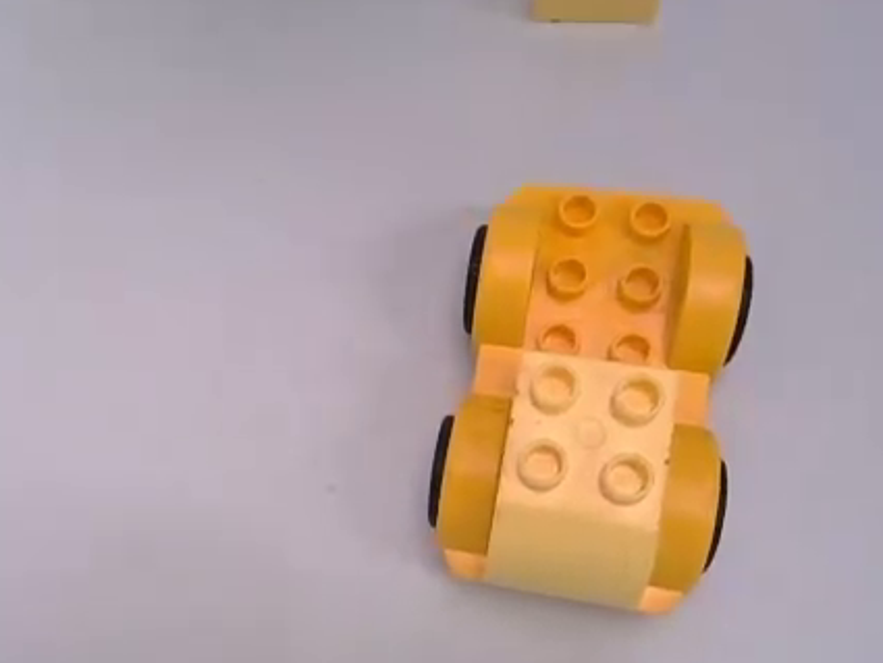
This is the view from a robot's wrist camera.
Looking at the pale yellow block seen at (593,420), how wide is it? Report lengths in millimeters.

Somewhere near 31 millimeters.

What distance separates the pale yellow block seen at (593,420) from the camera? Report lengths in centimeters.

About 15.9 centimeters.

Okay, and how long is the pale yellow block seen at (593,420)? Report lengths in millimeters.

Looks like 48 millimeters.

